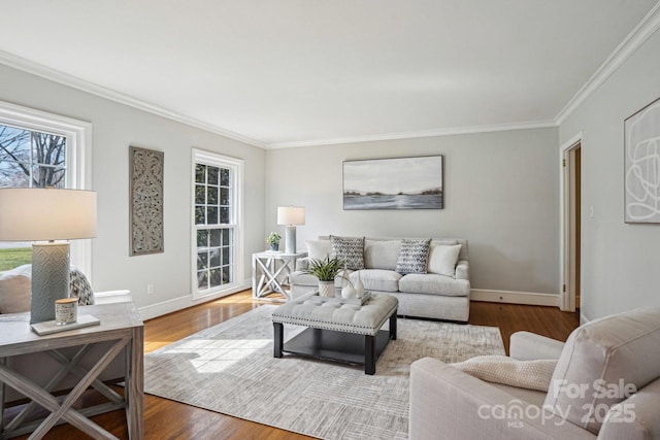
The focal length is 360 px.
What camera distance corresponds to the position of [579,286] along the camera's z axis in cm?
488

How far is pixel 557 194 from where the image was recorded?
4672mm

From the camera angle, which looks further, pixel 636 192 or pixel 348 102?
pixel 348 102

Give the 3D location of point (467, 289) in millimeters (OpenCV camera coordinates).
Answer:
(1522, 764, 4012)

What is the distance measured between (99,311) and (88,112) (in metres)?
2.23

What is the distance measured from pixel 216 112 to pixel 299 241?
2522 mm

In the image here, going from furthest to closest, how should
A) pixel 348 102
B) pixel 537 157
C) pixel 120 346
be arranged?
1. pixel 537 157
2. pixel 348 102
3. pixel 120 346

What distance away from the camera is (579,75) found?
3.21 m

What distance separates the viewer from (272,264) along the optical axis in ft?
17.8

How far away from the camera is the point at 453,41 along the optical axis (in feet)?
8.44

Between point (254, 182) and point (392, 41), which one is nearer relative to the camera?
point (392, 41)

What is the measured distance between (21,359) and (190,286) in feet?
8.76

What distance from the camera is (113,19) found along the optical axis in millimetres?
2279

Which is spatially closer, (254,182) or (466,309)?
(466,309)

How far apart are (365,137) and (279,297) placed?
2.73 m

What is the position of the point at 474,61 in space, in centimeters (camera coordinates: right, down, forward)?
(116, -127, 290)

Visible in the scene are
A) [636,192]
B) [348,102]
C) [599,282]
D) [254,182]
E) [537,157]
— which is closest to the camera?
[636,192]

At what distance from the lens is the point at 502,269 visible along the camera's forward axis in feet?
16.2

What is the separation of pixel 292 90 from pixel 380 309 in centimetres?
224

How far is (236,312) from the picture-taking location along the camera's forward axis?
4.43 meters

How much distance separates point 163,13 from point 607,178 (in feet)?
11.8

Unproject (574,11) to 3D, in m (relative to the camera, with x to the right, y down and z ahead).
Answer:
(1.48, -1.26, 2.19)

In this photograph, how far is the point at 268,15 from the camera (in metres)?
2.24
